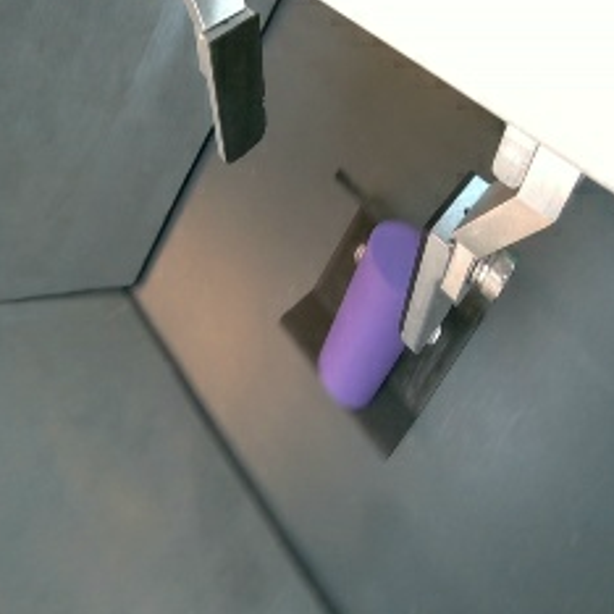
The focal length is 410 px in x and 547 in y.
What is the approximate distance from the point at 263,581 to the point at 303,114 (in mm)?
314

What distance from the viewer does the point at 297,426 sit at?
0.373m

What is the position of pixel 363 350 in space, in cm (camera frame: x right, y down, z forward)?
(3.7, 2.1, 27.2)

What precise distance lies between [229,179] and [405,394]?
0.760 feet

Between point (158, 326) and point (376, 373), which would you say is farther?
point (158, 326)

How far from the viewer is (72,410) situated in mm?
394

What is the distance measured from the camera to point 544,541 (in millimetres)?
292

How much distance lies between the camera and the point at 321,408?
1.195 feet

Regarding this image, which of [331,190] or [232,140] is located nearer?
[232,140]

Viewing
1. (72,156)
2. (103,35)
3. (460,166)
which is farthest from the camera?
(72,156)

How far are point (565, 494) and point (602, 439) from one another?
38 millimetres

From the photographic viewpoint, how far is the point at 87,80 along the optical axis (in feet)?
1.251

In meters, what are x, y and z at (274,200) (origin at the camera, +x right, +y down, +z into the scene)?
(-0.031, -0.076, 0.390)

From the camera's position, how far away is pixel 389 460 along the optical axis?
0.338 metres

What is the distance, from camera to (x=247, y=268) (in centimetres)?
40.0

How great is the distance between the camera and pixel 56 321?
0.435m

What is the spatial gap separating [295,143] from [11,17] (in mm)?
264

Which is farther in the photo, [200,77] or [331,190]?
[200,77]

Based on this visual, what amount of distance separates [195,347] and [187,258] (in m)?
0.071

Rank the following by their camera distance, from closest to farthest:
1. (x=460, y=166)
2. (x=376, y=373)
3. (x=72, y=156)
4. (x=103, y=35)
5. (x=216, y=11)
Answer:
(x=216, y=11) < (x=376, y=373) < (x=460, y=166) < (x=103, y=35) < (x=72, y=156)

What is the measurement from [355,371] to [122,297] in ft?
0.987

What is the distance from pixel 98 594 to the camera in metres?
0.331

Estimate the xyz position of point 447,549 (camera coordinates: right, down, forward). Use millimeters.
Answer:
(109, 141, 318)
